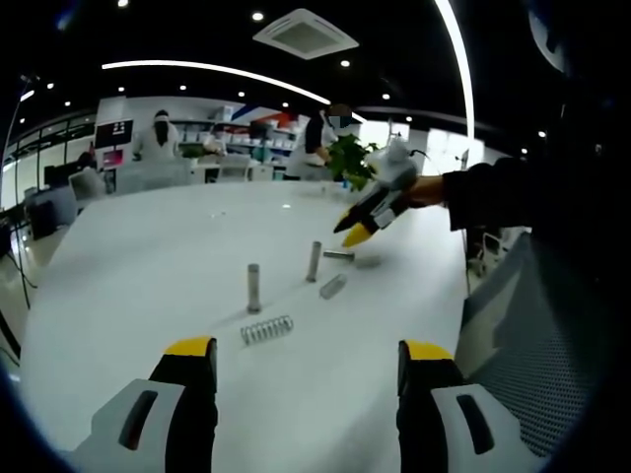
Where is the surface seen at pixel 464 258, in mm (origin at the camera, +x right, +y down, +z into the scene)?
(444, 44, 491)

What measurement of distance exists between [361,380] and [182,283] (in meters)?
0.245

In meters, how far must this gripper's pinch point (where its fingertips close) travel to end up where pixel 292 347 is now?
0.084

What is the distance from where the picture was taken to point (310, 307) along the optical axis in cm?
24.6

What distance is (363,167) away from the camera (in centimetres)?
86.5

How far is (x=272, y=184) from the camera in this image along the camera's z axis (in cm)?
116.9

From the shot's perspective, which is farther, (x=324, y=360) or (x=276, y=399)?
(x=324, y=360)

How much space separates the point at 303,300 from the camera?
0.844 ft

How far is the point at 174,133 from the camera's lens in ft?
5.264

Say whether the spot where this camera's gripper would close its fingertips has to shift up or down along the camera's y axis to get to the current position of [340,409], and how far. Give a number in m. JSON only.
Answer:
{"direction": "down", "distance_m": 0.074}

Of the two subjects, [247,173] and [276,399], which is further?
[247,173]

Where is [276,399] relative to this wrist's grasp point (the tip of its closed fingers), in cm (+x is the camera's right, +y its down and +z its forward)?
(-3.2, 6.5, 1.4)

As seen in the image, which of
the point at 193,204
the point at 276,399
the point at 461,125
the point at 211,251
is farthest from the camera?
the point at 461,125

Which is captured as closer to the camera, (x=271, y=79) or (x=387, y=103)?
(x=271, y=79)

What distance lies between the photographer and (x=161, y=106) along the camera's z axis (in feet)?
9.143

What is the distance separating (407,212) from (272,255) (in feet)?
2.872

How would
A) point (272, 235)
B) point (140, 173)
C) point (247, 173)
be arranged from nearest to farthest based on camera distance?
point (272, 235) < point (140, 173) < point (247, 173)

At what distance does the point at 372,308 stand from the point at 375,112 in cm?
565.5

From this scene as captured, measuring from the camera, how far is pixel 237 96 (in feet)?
12.287

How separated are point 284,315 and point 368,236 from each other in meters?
0.192

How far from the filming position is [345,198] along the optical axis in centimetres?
103.6

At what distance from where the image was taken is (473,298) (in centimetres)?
27.8

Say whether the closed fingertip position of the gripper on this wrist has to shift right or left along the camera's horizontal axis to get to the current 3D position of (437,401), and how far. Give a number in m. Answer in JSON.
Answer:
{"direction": "right", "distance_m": 0.042}

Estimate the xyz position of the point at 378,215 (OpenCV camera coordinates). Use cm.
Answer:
(10.4, -4.5, 31.9)

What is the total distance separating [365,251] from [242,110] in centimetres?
506.9

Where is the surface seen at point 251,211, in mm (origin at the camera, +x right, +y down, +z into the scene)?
(-181, -96, 598)

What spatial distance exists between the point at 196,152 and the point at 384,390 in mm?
4009
